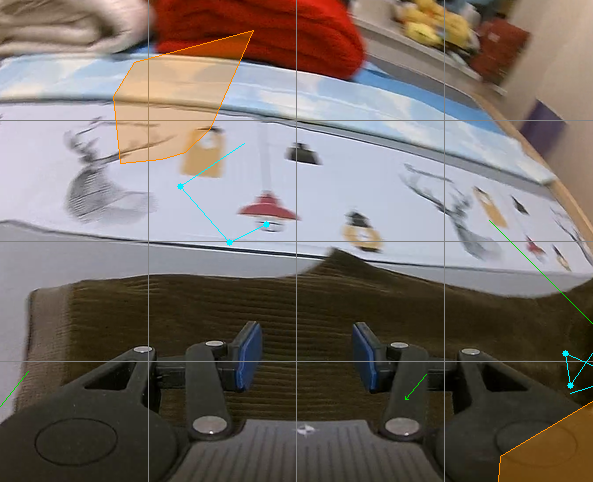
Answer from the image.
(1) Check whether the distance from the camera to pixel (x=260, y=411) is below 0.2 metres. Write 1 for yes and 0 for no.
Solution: 0
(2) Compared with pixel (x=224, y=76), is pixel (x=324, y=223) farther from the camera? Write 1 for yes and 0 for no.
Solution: 0
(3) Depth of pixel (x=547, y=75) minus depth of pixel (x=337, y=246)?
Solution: ~0.758 metres
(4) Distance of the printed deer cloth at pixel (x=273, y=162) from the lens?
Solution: ~0.509 metres
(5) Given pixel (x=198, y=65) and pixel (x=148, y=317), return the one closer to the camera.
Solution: pixel (x=148, y=317)
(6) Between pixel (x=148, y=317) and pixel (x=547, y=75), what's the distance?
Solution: ~1.978 metres
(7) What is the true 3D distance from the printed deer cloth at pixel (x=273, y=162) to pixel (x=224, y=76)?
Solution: ~0.327 metres
